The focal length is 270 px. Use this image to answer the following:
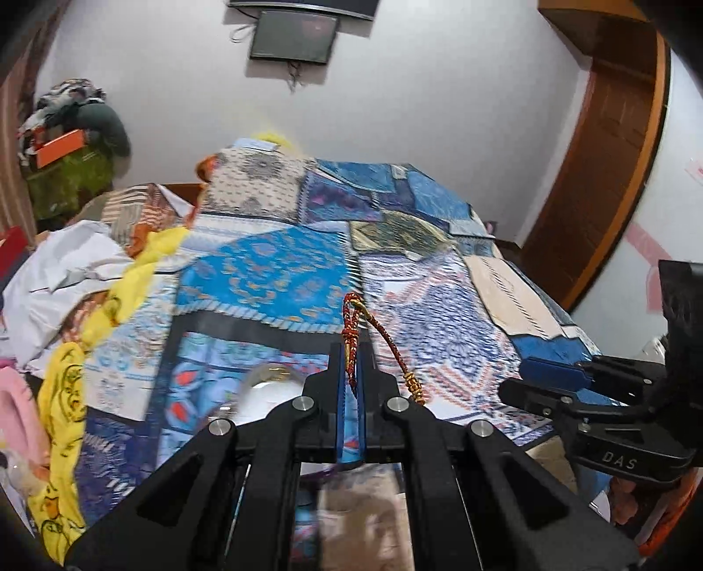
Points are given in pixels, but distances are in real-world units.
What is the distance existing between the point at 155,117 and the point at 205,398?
5.207ft

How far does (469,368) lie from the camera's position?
23.0 cm

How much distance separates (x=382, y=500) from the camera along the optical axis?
129 millimetres

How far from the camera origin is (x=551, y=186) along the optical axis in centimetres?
166.2

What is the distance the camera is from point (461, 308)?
28.8 centimetres

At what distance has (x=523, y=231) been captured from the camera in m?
2.015

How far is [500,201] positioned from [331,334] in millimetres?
2039

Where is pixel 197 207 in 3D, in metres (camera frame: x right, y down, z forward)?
(-0.363, -0.177, 0.541)

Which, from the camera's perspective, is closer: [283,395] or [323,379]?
[323,379]

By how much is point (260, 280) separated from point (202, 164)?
53.8 centimetres

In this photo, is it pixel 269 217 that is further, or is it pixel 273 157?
pixel 273 157

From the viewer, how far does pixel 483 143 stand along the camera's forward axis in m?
1.463

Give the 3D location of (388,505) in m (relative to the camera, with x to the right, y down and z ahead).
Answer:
(0.023, 0.139, 0.125)

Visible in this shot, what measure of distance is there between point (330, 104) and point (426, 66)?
0.598 meters

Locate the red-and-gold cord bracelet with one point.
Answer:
(351, 327)

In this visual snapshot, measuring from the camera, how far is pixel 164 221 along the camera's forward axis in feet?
2.404

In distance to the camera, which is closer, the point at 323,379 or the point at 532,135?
the point at 323,379

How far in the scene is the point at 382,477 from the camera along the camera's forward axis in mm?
145
